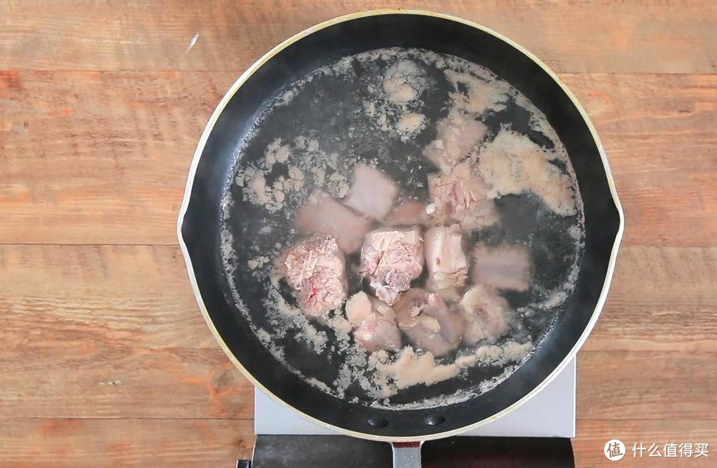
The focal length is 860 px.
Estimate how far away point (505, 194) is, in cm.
56.4
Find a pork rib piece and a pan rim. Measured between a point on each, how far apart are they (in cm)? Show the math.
Pork rib piece: pixel (316, 273), depth ≈ 56.1 cm
Pan rim: pixel (346, 19), depth ≈ 53.0 cm
Gap in the image plane ≈ 15.9 cm
Depth gap = 56.1 - 53.0 = 3.1 cm
Straight-line distance = √(gap in the image plane² + depth gap²) = √(15.9² + 3.1²) = 16.2 cm
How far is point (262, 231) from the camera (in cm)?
57.3
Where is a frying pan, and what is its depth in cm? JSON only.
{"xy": [328, 121], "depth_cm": 57.4}
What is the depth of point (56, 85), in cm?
62.7
